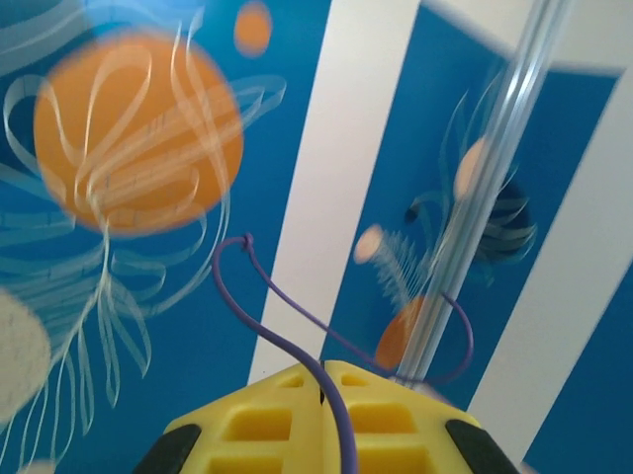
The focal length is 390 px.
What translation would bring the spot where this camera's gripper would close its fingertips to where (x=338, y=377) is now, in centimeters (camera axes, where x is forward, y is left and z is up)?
(-1.2, -0.3, 0.5)

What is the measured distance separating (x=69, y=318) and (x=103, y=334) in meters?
0.04

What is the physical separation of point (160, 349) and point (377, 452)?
0.38 meters

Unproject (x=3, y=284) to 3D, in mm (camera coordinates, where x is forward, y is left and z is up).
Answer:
(283, 230, -36)

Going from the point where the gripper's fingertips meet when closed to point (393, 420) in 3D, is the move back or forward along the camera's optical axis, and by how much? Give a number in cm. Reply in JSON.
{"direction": "back", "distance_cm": 2.2}

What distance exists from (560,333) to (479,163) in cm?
30.0

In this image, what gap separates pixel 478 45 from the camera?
1.766 ft

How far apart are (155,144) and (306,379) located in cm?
28.5

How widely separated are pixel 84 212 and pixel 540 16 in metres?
0.67

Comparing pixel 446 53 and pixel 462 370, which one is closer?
pixel 446 53

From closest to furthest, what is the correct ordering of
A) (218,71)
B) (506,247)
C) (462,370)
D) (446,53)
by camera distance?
(218,71) < (446,53) < (506,247) < (462,370)

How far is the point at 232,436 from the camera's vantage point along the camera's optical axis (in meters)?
0.06

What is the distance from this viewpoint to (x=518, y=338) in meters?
0.65

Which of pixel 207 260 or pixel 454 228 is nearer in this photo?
pixel 207 260

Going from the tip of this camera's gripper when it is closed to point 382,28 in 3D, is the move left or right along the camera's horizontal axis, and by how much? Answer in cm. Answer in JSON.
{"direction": "right", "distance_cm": 6.9}

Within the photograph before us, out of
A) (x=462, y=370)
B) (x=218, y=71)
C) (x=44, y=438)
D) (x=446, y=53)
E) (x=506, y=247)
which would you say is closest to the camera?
(x=218, y=71)

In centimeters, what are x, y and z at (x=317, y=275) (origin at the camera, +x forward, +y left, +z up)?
(50.5, -0.1, -5.0)

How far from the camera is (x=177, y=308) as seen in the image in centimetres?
38.8

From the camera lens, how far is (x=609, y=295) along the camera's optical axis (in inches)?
21.74

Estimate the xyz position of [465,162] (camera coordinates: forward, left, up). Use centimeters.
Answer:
(63.5, -24.3, 12.1)

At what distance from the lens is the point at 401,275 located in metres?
0.64

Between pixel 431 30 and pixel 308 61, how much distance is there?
0.19 m

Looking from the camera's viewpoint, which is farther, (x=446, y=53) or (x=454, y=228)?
(x=454, y=228)

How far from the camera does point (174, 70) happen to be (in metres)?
0.30

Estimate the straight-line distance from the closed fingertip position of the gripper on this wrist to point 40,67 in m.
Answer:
0.28

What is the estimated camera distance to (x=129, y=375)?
383mm

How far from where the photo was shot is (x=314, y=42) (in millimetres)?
370
